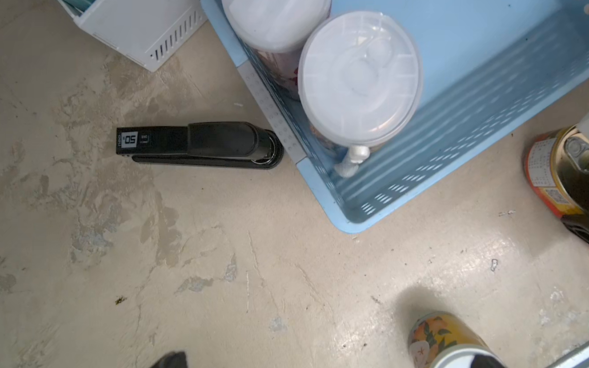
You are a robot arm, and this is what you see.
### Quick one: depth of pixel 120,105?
About 13.2 inches

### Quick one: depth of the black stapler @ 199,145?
About 10.3 inches

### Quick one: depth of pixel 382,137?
About 5.7 inches

